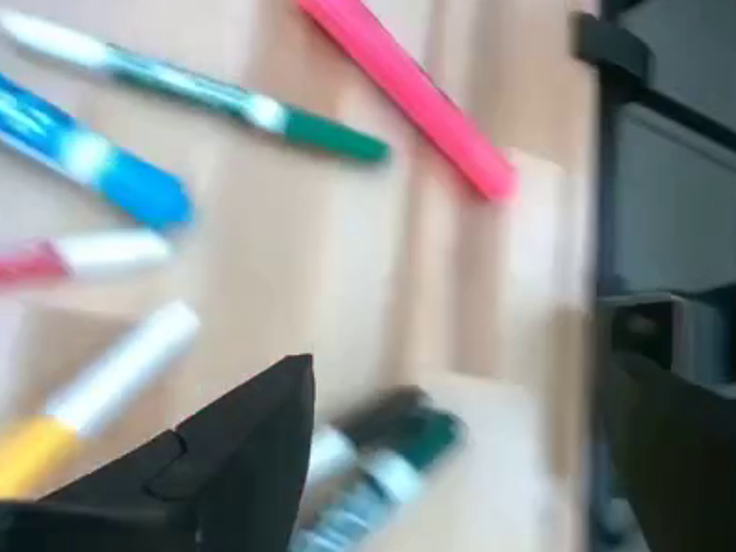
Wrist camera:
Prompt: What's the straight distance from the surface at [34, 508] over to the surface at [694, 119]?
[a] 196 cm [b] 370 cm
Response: a

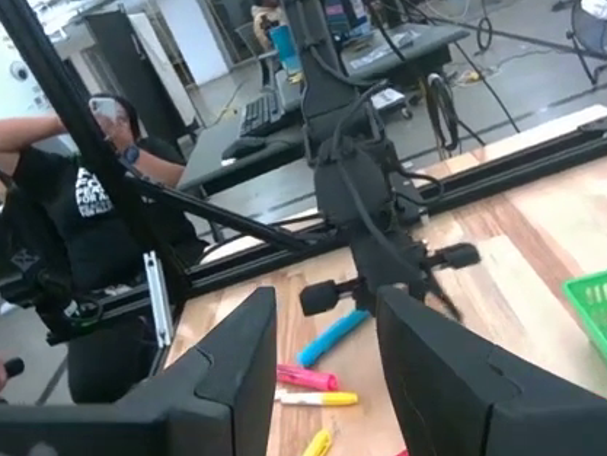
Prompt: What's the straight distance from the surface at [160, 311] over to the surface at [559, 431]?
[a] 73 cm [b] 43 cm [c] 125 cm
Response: a

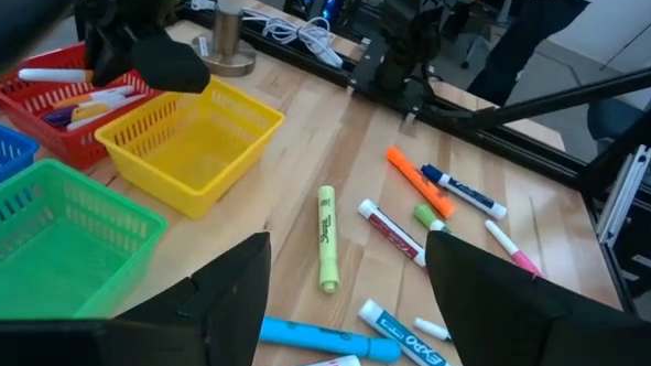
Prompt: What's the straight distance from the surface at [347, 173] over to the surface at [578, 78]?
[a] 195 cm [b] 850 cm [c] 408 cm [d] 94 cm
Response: c

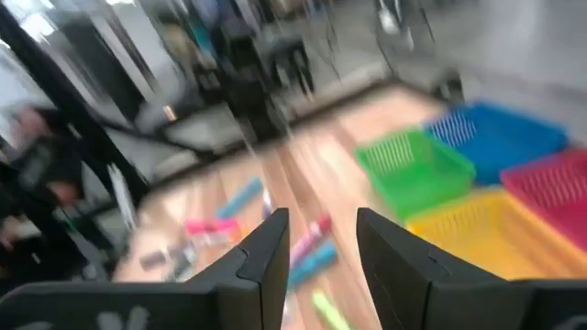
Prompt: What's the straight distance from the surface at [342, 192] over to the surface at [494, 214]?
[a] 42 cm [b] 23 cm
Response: b

